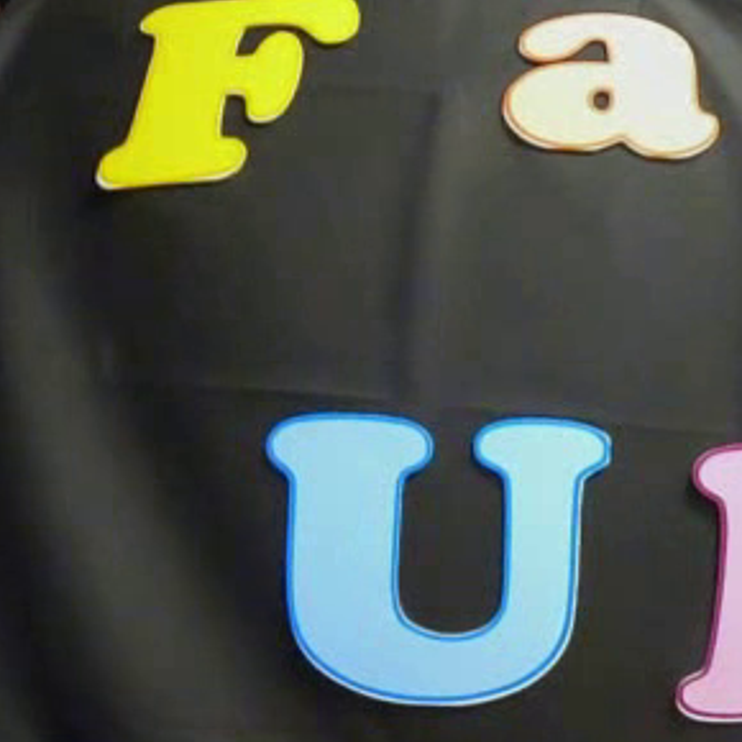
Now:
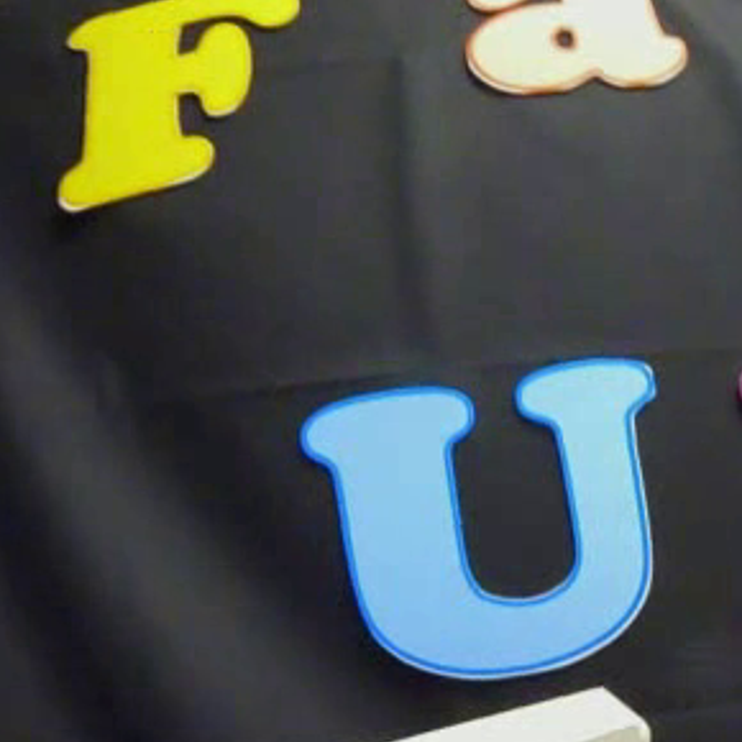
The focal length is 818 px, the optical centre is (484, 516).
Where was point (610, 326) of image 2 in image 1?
[580, 389]
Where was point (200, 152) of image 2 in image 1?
[234, 153]
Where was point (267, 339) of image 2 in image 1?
[255, 342]
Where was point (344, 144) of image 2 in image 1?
[368, 168]
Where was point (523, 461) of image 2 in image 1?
[469, 505]
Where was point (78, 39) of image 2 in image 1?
[149, 23]
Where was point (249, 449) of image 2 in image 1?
[217, 443]
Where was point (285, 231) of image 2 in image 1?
[295, 242]
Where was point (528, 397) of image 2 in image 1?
[486, 445]
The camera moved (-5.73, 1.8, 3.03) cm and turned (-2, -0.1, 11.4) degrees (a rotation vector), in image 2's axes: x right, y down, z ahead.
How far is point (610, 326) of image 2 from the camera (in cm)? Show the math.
Same point in image 1: (580, 389)
Lens distortion: too large to triangulate
Depth by eye ≈ 73.8 cm
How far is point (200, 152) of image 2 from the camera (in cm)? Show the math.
Same point in image 1: (234, 153)
Lens distortion: too large to triangulate
Depth by eye ≈ 74.1 cm
